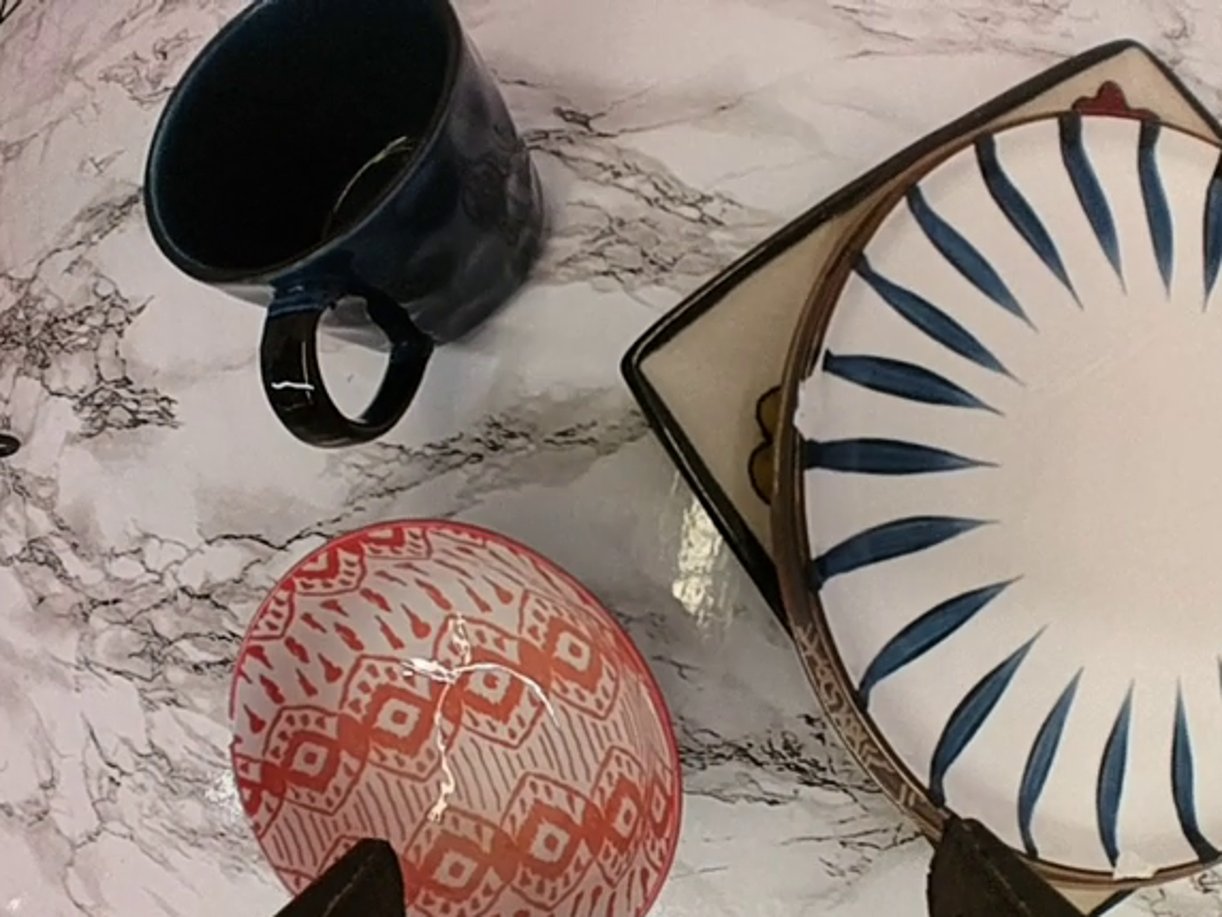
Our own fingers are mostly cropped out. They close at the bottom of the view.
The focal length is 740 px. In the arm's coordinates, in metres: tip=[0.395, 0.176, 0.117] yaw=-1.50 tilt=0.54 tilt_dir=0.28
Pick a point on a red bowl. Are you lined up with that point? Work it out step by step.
Red bowl: at (515, 779)
Going straight down, the gripper lands at: (691, 773)
Offset right in the picture ≈ -0.054 m
Offset up in the picture ≈ -0.017 m
Picture right, in the arm's axes = (cos(yaw), sin(yaw)) = (cos(-1.50), sin(-1.50)) = (0.071, -0.997)
Picture up, in the arm's axes = (-sin(yaw), cos(yaw)) = (0.997, 0.071)
Move = offset right × picture right + offset up × picture up = -0.054 × (0.071, -0.997) + (-0.017) × (0.997, 0.071) = (-0.021, 0.053) m
Target = tip + move = (0.395, 0.176) + (-0.021, 0.053) = (0.374, 0.229) m
Length of the move = √((-0.021)² + 0.053²) = 0.057 m
Lined up (within 0.02 m)? 0.057 ≥ 0.02, so no
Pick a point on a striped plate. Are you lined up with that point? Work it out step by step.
Striped plate: at (1071, 458)
Going straight down, the gripper lands at: (691, 773)
Offset right in the picture ≈ 0.096 m
Offset up in the picture ≈ 0.067 m
Picture right, in the arm's axes = (cos(yaw), sin(yaw)) = (cos(-1.50), sin(-1.50)) = (0.071, -0.997)
Picture up, in the arm's axes = (-sin(yaw), cos(yaw)) = (0.997, 0.071)
Move = offset right × picture right + offset up × picture up = 0.096 × (0.071, -0.997) + 0.067 × (0.997, 0.071) = (0.074, -0.091) m
Target = tip + move = (0.395, 0.176) + (0.074, -0.091) = (0.469, 0.085) m
Length of the move = √(0.074² + (-0.091)²) = 0.117 m
Lined up (within 0.02 m)? 0.117 ≥ 0.02, so no
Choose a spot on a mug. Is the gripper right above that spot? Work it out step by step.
Mug: at (340, 180)
Going straight down, the gripper lands at: (691, 773)
Offset right in the picture ≈ -0.113 m
Offset up in the picture ≈ 0.169 m
Picture right, in the arm's axes = (cos(yaw), sin(yaw)) = (cos(-1.50), sin(-1.50)) = (0.071, -0.997)
Picture up, in the arm's axes = (-sin(yaw), cos(yaw)) = (0.997, 0.071)
Move = offset right × picture right + offset up × picture up = -0.113 × (0.071, -0.997) + 0.169 × (0.997, 0.071) = (0.160, 0.125) m
Target = tip + move = (0.395, 0.176) + (0.160, 0.125) = (0.555, 0.301) m
Length of the move = √(0.160² + 0.125²) = 0.203 m
Lined up (within 0.02 m)? 0.203 ≥ 0.02, so no
